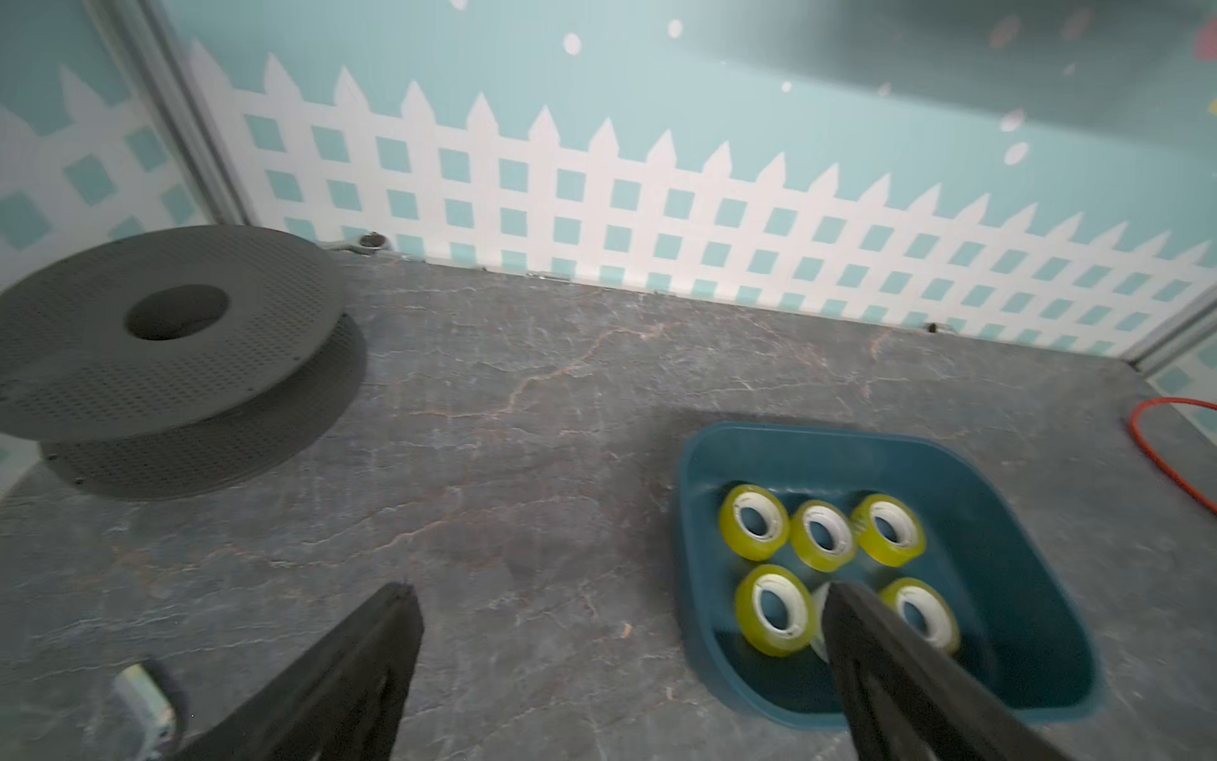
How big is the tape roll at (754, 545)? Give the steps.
Actual size ≈ 5.3 cm
Opposite edges: (728, 545), (776, 498)
Size in the image = √((776 - 728)² + (545 - 498)²) = 67 px
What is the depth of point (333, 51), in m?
0.37
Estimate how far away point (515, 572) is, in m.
0.28
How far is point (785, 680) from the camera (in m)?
0.27
